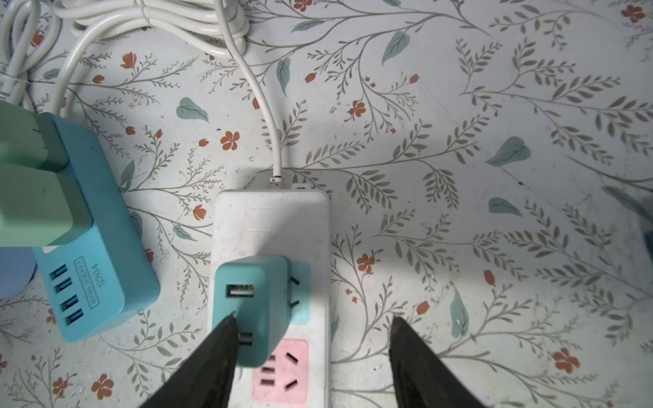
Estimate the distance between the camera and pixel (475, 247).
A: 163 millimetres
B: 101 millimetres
A
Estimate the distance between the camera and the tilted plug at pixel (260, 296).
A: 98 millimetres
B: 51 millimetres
A
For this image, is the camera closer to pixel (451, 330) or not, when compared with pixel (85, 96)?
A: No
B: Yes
B
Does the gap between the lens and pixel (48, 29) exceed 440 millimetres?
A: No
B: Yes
A
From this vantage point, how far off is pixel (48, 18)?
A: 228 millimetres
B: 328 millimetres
A
